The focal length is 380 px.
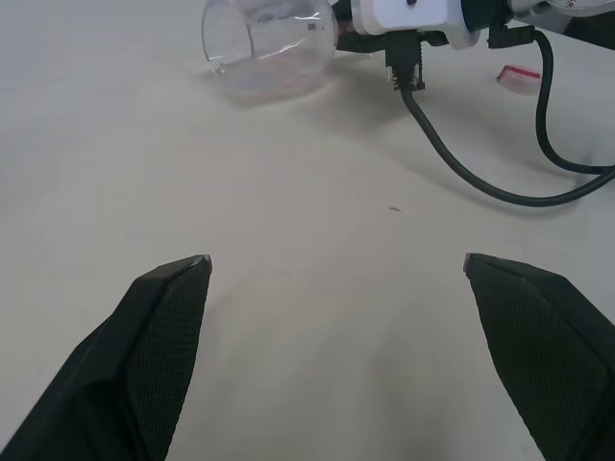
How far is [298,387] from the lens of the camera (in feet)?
0.40

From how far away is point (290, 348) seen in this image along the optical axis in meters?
0.13

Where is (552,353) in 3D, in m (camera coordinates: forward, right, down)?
(0.068, 0.044, 0.022)

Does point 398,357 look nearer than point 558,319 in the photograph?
No

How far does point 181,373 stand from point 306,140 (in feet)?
0.61

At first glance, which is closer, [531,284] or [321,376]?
[531,284]

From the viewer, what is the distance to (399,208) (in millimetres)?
203

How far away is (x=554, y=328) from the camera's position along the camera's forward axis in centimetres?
6.7

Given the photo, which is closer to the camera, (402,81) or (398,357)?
(398,357)

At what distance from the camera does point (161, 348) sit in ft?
0.23

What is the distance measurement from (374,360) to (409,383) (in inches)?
0.55

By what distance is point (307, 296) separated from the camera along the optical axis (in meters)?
0.15

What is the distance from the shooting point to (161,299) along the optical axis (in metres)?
0.07

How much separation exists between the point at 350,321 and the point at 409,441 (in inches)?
1.77

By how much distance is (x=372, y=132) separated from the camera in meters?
0.26

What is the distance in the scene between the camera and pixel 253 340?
12.9cm

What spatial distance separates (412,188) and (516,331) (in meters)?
0.15

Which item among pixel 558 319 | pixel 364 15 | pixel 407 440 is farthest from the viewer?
pixel 364 15

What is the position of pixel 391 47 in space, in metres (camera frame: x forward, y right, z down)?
(0.212, 0.048, -0.104)

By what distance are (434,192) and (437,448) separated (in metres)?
0.14

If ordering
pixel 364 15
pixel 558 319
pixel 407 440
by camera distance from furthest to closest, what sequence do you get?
pixel 364 15
pixel 407 440
pixel 558 319

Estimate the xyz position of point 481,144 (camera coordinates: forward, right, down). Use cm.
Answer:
(25.8, 12.0, -6.0)

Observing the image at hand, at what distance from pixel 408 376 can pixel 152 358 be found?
9.0 cm
